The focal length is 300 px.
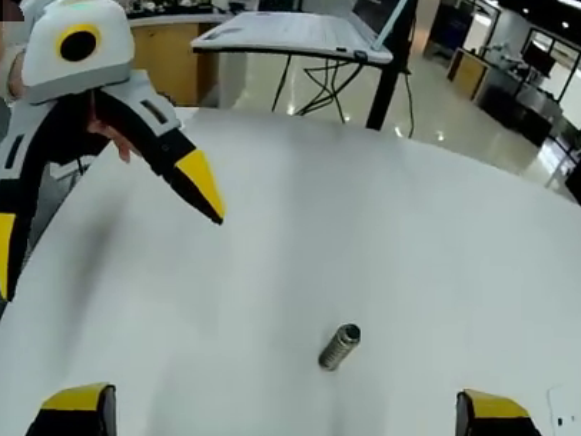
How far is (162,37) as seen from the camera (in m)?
1.631

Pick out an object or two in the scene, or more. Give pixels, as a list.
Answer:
- laptop (361,2)

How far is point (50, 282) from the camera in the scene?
0.212m

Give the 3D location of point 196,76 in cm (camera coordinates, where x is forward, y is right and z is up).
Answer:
(185.3, -61.9, 98.9)

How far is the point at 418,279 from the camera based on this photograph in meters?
0.279

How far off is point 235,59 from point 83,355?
2.718 m

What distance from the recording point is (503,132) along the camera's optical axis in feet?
10.705

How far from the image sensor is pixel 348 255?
28.7 cm

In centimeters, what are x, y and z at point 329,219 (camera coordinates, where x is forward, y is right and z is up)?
(31.9, 4.1, -0.1)

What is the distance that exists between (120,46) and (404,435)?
1.080 ft

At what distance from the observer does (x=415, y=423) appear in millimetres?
176

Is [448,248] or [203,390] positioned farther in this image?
[448,248]

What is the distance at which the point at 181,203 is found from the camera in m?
0.304

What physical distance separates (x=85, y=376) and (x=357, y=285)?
0.792 feet

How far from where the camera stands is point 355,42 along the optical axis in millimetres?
371

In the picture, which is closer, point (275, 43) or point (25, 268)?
point (25, 268)

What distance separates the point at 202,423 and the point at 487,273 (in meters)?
0.334

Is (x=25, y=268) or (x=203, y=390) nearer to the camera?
(x=203, y=390)
